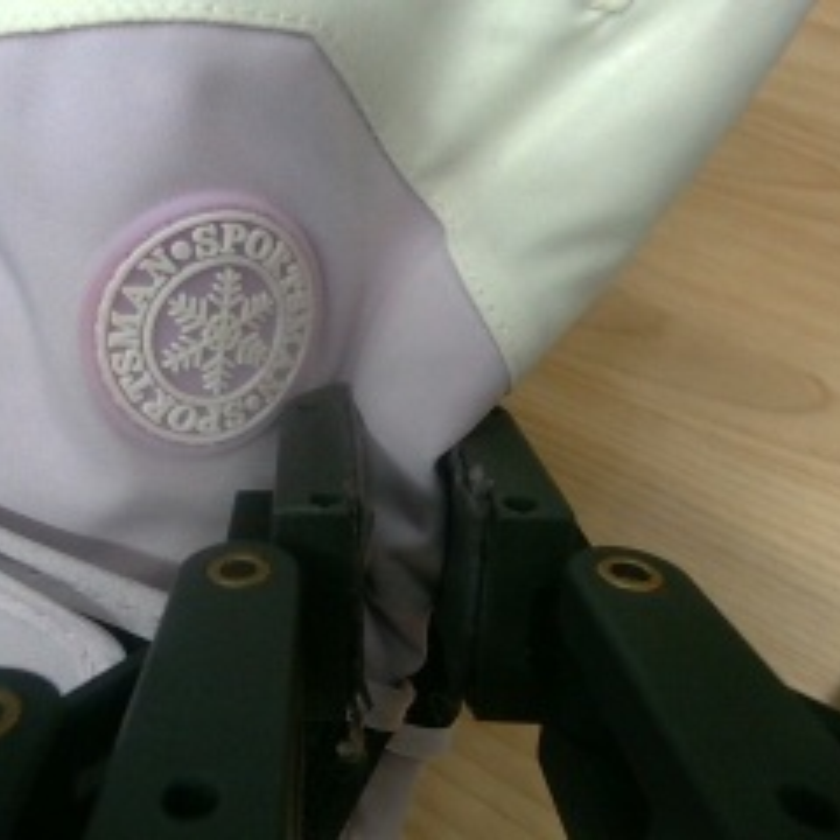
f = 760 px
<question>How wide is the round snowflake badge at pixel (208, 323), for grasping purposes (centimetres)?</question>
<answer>approx. 2.7 centimetres</answer>
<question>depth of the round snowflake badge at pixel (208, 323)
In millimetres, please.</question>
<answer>approx. 85 millimetres</answer>
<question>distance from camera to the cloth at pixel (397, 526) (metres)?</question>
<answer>approx. 0.091 metres</answer>
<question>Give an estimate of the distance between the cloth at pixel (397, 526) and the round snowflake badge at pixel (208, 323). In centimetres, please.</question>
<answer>approx. 3.3 centimetres</answer>
